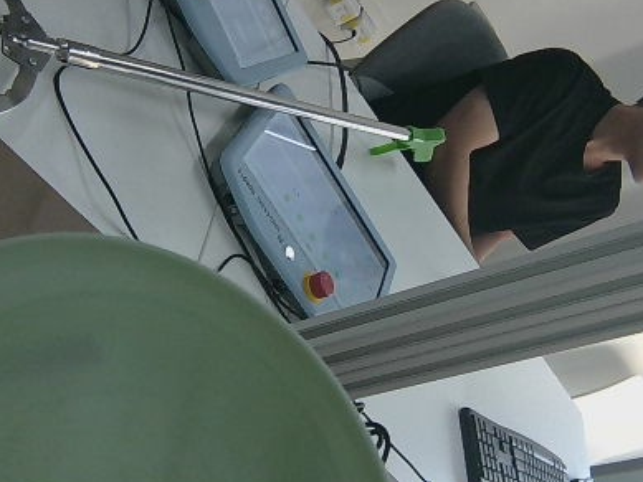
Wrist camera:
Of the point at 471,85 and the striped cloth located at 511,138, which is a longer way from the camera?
striped cloth not visible
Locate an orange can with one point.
can't see any orange can
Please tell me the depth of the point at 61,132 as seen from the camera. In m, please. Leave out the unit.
0.630
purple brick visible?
no
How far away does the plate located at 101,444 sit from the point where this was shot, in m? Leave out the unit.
0.216
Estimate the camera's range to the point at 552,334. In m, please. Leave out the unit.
0.450
